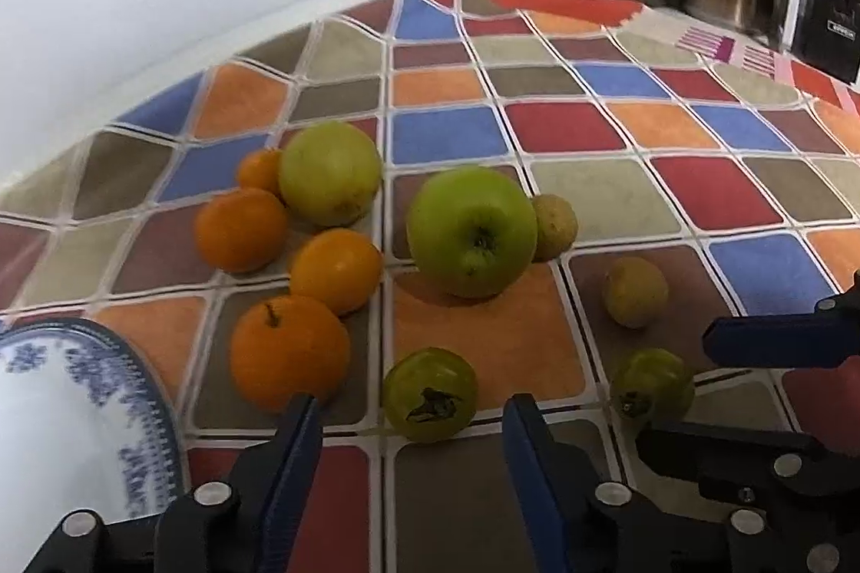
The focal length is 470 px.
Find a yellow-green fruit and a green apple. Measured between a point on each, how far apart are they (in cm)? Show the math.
Yellow-green fruit: at (555, 215), depth ≈ 18.4 cm
Green apple: at (470, 218), depth ≈ 16.0 cm
Offset in the image plane ≈ 3.9 cm
Depth offset = 18.4 - 16.0 = 2.4 cm
Straight-line distance = sqrt(offset in the image plane^2 + depth offset^2) = sqrt(3.9^2 + 2.4^2) = 4.6 cm
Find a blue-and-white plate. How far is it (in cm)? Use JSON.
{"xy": [52, 419], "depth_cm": 15.3}
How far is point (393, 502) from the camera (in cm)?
13.4
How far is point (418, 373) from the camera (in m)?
0.136
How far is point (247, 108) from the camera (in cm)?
33.2
